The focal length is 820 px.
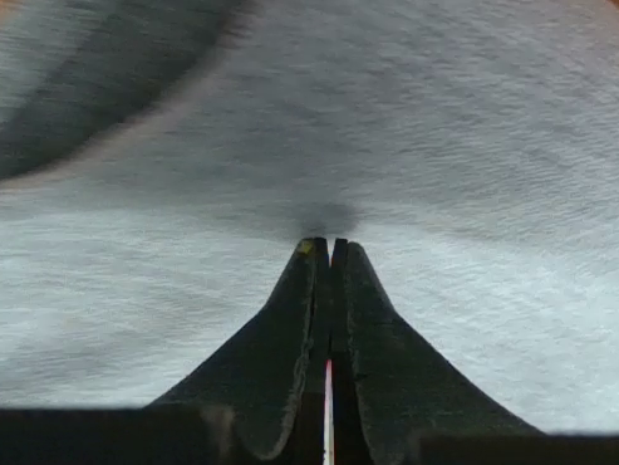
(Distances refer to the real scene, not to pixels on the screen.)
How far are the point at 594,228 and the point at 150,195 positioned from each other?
0.089 metres

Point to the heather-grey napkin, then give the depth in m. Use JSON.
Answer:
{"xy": [502, 131], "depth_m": 0.131}

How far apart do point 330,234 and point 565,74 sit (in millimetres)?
51

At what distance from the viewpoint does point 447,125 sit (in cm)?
12.7

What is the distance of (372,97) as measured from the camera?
11.9 cm

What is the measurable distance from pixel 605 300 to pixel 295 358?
12.7 centimetres

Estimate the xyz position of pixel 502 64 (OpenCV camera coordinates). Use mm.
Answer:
(28, -25, 117)

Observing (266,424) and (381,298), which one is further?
(381,298)

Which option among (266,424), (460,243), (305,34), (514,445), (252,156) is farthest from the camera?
(460,243)

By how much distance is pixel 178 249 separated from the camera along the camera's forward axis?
147 mm

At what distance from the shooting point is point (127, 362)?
178mm

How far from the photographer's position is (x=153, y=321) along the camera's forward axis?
16.7 centimetres

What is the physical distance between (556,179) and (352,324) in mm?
61

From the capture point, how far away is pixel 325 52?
0.361 feet

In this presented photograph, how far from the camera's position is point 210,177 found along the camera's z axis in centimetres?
13.0

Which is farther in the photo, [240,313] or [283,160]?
[240,313]

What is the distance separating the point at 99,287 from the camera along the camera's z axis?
0.501 ft

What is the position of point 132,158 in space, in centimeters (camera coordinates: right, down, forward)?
(-2.7, -1.1, 12.3)
